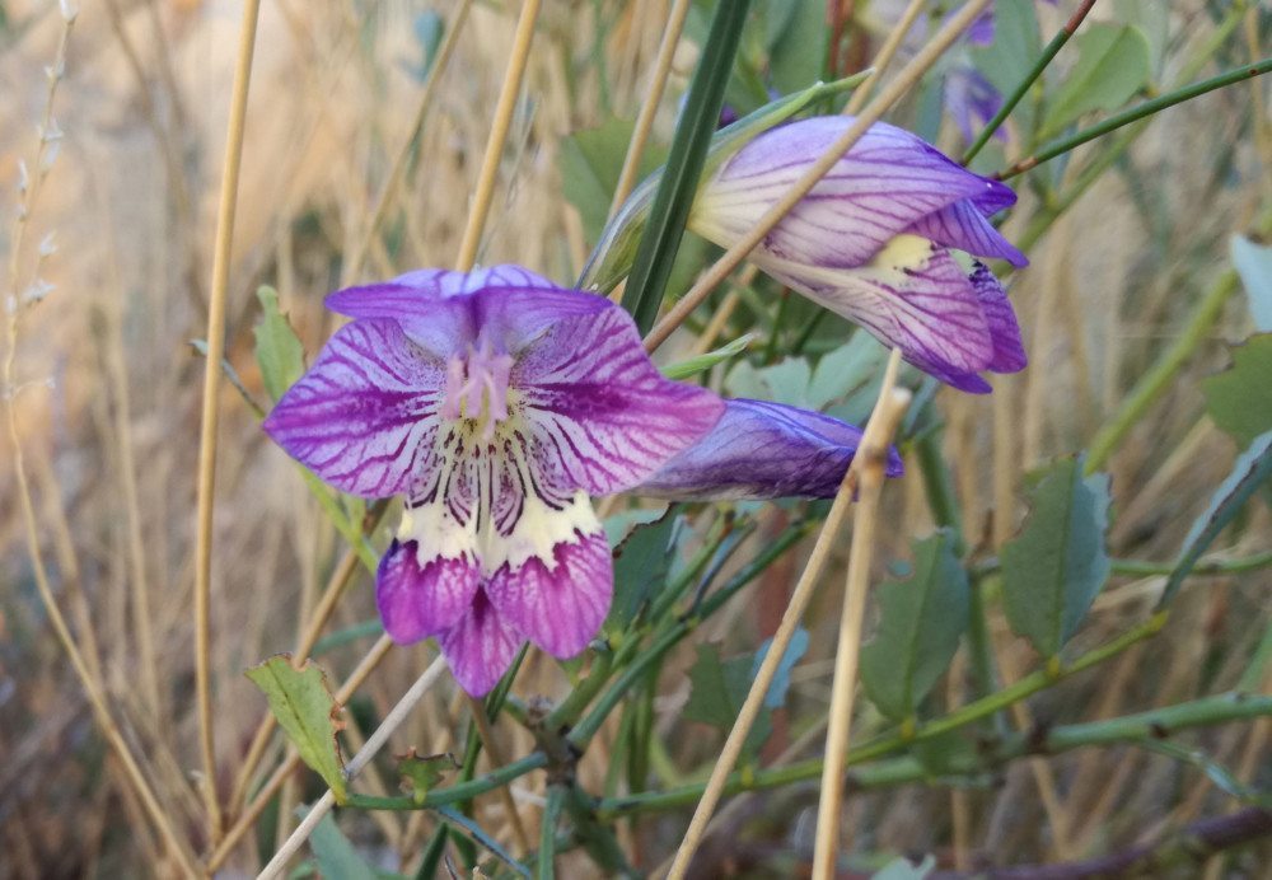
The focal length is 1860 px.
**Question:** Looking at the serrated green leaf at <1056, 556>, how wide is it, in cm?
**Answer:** 1.0 centimetres

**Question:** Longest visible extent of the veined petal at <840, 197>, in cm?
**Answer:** 2.5 centimetres

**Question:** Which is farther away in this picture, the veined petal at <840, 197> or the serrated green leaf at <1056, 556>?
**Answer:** the serrated green leaf

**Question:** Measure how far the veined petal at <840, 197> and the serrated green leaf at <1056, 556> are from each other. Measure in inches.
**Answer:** 2.0 inches

